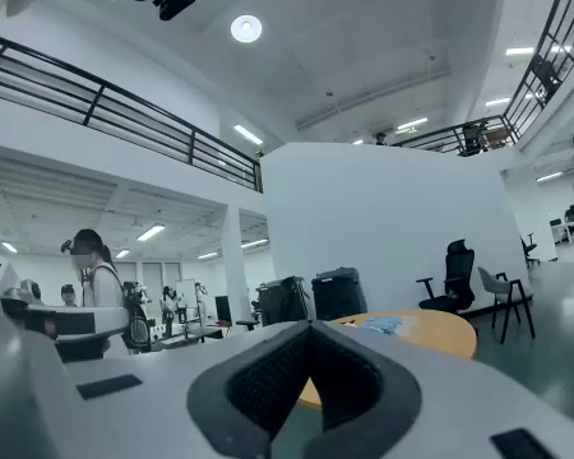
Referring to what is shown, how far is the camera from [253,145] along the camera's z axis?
15.190 feet

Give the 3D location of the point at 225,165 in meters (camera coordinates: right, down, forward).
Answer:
(-1.069, -1.084, 3.172)

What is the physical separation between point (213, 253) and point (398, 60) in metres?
6.566

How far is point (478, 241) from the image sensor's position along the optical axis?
1.753 meters

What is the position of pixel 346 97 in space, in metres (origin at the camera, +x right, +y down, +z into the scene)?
(1.476, -3.515, 4.316)

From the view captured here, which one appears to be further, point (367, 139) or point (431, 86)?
point (367, 139)

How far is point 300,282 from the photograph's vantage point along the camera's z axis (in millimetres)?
2561

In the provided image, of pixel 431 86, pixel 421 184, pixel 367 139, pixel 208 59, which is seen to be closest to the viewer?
pixel 421 184

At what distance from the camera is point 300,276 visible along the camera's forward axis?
2.865 m

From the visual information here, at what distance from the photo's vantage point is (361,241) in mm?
2497

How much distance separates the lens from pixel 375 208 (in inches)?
97.05

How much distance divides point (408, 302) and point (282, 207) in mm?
2372

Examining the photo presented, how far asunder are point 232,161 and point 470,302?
4.038 m

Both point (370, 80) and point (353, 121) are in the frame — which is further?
point (353, 121)

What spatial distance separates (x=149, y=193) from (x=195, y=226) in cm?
136.1

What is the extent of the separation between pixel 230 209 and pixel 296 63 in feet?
11.325

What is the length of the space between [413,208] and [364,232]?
0.765 m

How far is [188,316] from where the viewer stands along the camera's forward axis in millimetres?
4919

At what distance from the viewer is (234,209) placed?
2.931m

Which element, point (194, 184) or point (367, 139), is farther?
point (367, 139)

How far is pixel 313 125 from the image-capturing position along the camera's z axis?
5.093 meters

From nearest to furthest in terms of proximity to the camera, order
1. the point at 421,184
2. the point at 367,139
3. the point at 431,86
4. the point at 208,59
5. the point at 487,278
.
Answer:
1. the point at 487,278
2. the point at 421,184
3. the point at 208,59
4. the point at 431,86
5. the point at 367,139

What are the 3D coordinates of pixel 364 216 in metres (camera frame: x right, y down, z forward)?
(1.068, -0.185, 2.526)
